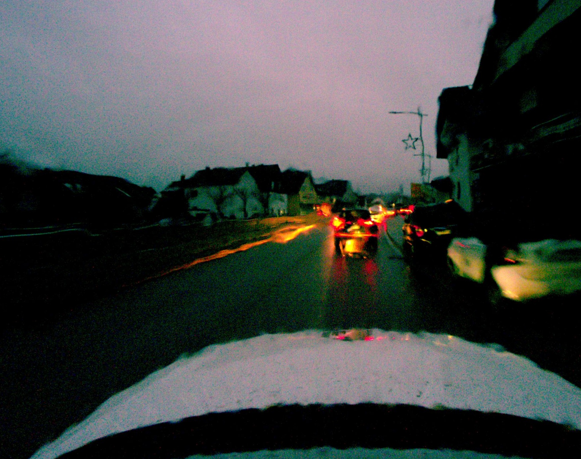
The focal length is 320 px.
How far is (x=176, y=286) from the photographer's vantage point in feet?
23.6

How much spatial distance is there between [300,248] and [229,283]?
6023 mm

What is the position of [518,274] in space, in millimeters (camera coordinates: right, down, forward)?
(2925, 582, 3724)

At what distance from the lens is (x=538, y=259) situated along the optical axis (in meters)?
3.67

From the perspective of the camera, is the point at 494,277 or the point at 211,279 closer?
the point at 494,277

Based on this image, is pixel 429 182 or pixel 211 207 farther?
pixel 211 207

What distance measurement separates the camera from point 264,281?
24.0ft

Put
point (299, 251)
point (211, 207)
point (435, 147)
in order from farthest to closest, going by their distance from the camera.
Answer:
point (211, 207) → point (435, 147) → point (299, 251)

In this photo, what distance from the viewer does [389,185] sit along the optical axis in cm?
3406

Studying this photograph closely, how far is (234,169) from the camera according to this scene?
60.6 m

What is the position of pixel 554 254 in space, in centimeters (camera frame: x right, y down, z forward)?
(332, 32, 357)

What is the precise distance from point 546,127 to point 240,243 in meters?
12.6

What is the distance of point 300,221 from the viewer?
94.1 feet

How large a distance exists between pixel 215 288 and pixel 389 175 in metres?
30.9

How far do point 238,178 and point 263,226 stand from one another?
3822 centimetres

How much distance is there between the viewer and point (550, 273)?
364 centimetres

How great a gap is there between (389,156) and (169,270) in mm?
29874

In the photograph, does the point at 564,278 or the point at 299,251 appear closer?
the point at 564,278

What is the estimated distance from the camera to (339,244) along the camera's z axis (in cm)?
1260

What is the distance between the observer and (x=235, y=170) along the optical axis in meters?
59.6

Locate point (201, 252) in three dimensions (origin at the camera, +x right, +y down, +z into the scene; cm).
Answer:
(-306, 77, 1199)

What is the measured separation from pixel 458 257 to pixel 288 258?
6166mm

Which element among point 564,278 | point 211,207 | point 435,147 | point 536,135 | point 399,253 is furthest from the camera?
point 211,207
